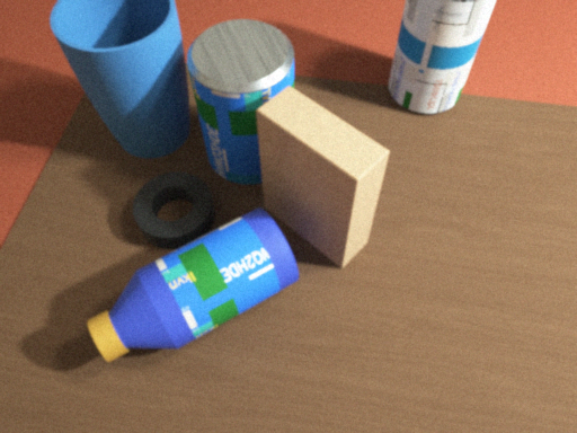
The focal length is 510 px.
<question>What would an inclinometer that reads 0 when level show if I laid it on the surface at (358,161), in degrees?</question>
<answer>0 degrees</answer>
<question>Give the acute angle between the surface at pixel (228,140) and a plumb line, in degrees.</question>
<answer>0 degrees</answer>
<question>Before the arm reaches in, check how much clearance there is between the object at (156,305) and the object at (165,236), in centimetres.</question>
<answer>2.0 cm</answer>
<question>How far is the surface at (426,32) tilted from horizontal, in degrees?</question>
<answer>90 degrees</answer>
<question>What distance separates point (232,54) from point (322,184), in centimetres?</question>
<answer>11.1 cm</answer>
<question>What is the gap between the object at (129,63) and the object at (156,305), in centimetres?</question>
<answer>10.6 cm</answer>
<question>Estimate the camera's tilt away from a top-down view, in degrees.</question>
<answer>32 degrees</answer>
